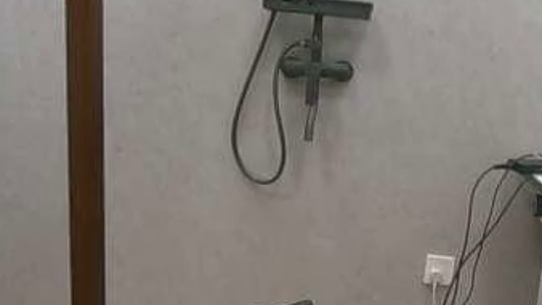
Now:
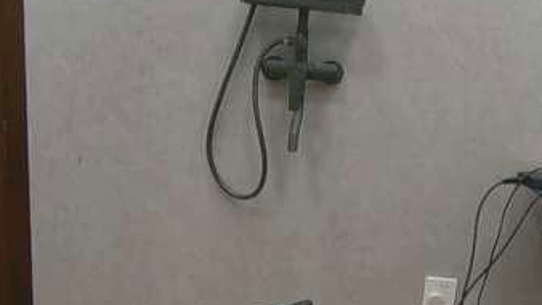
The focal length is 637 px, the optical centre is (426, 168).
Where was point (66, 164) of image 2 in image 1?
[107, 152]
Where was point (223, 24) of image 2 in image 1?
[247, 28]
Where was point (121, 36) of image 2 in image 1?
[156, 38]
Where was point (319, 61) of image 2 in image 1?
[332, 61]
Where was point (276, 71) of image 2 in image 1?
[294, 70]
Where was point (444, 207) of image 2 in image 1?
[443, 192]
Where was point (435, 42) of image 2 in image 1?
[435, 44]
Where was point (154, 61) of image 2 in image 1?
[186, 61]
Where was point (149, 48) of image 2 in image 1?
[182, 50]
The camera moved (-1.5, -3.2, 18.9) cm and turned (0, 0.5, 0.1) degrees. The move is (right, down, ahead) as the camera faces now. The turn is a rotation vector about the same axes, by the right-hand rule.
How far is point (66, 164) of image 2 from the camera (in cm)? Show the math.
Match in image 1: (107, 152)
Lens distortion: small
Without the rotation = (107, 152) rotated by (0, -0.5, -0.1) degrees = (100, 152)
Disparity in x = 100 - 66 = 34 px
Pixels from centre = 100 - 426 = -326 px
Depth = (focal length · move right - pixels from centre · move ahead) / disparity = (637 · (-1.5) - (-326) · 18.9) / 34 = (-955.5 - (-6161.4)) / 34 = 5205.9 / 34 = 153.1 cm
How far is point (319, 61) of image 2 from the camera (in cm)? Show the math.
Match in image 1: (332, 61)
Lens distortion: small
Without the rotation = (332, 61) rotated by (0, -0.5, -0.1) degrees = (326, 61)
Disparity in x = 326 - 319 = 7 px, too small to triangulate
Depth ≈ 154.2 cm
